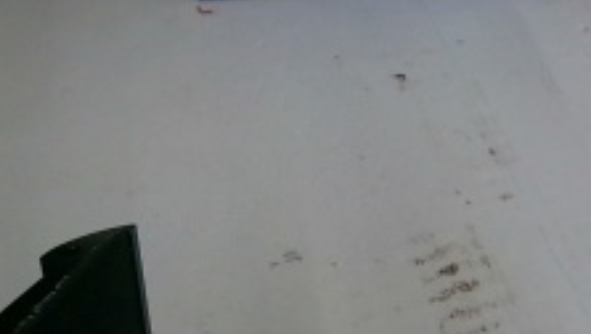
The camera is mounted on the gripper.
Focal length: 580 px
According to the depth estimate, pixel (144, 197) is 30.6cm from the camera.
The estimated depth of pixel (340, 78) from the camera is 36.3cm.
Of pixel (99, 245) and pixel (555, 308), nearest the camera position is pixel (99, 245).
